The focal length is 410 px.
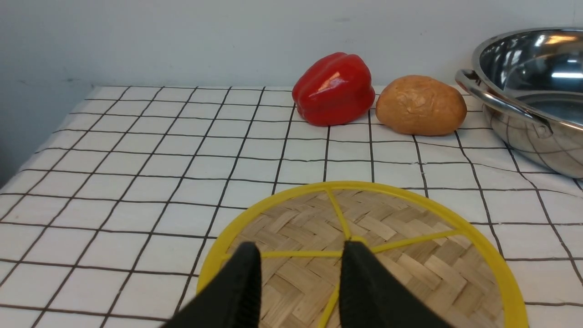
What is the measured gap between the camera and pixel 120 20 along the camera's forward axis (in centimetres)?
56.7

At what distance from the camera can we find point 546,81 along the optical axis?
520 mm

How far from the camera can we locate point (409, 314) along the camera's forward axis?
78mm

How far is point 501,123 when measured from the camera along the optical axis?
16.78 inches

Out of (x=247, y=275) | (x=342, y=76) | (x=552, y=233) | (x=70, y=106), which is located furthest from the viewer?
(x=70, y=106)

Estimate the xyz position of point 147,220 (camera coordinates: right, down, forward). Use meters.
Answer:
(-0.131, 0.046, 0.373)

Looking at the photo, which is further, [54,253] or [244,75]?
[244,75]

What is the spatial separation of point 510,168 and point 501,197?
0.052 m

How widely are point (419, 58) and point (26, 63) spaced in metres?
0.575

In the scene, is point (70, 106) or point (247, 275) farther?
point (70, 106)

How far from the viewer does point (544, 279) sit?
0.988 ft

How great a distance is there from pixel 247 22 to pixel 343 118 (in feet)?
0.634

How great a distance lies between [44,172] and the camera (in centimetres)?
44.0

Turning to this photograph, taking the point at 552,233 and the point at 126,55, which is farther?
the point at 126,55

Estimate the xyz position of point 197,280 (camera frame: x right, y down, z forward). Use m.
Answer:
(-0.072, 0.085, 0.312)

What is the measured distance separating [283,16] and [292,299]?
395 millimetres

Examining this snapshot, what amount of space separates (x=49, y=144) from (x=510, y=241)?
49.7 cm

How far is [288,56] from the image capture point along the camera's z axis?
580 millimetres

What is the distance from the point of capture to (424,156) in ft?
1.435

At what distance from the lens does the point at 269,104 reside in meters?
0.557

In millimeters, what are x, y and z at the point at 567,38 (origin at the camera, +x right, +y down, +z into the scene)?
(332, -157, 497)

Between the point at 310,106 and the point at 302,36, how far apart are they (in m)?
0.136

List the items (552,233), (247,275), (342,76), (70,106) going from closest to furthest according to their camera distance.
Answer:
1. (247,275)
2. (552,233)
3. (342,76)
4. (70,106)
